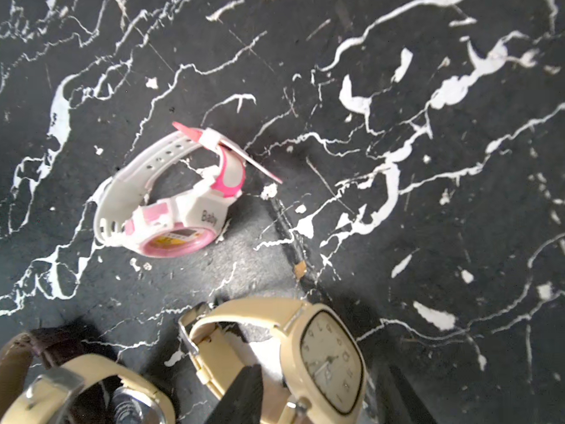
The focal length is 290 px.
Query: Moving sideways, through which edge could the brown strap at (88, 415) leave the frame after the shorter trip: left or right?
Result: left
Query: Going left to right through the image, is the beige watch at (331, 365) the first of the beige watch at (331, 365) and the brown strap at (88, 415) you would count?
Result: no
